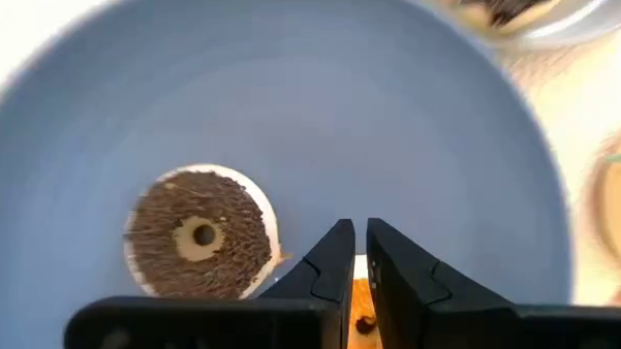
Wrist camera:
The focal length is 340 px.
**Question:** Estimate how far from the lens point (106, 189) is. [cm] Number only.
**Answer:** 11.2

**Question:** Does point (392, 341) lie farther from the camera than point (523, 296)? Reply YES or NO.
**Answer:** NO

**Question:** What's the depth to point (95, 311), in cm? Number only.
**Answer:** 3.6

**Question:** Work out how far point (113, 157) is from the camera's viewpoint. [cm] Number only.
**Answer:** 11.3

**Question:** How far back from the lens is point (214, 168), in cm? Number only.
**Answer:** 11.5

